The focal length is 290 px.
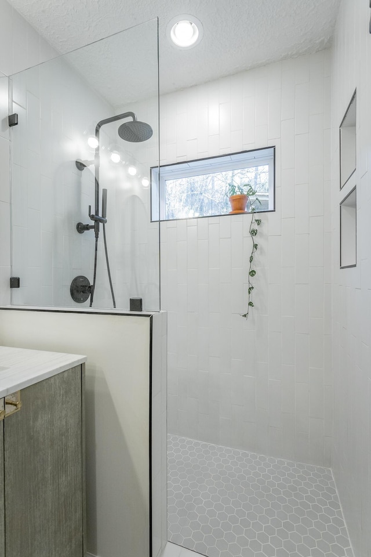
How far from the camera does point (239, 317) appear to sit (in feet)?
6.50

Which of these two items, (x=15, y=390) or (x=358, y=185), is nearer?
(x=15, y=390)

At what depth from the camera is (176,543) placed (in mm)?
1262

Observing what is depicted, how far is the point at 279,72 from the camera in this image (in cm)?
188

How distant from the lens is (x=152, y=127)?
1213 millimetres

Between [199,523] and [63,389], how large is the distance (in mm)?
973

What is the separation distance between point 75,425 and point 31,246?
2.77ft

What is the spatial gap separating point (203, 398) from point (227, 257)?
3.29ft

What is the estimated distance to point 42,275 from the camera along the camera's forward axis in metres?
1.40

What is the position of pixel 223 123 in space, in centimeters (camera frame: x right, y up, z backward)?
(26, 106, -202)

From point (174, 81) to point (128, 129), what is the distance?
113 cm

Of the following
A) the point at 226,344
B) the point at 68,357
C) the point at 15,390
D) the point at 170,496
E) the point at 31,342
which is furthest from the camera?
the point at 226,344

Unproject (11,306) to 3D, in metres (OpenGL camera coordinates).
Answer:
(-0.82, -0.13, -1.39)

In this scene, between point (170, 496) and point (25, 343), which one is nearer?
point (25, 343)

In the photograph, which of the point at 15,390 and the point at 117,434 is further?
the point at 117,434

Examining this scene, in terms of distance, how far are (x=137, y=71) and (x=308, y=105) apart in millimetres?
1138

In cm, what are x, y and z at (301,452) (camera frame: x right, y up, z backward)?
(72, -108, -183)

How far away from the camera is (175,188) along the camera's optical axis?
7.52 feet

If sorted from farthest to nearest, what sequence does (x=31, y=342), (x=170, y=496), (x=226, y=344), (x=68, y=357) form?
(x=226, y=344)
(x=170, y=496)
(x=31, y=342)
(x=68, y=357)

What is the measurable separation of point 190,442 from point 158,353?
1.27 metres

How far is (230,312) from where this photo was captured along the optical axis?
6.59 feet

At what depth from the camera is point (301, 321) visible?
6.03ft

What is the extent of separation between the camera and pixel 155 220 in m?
1.24
